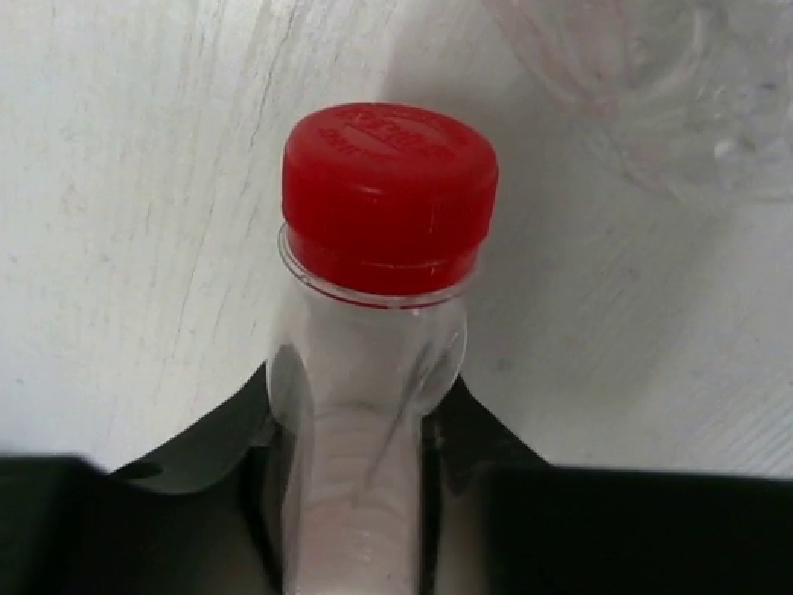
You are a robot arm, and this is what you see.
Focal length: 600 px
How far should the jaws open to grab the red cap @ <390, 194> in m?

0.036

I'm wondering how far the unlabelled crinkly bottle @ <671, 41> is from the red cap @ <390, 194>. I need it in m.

0.062

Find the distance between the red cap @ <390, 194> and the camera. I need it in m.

0.092

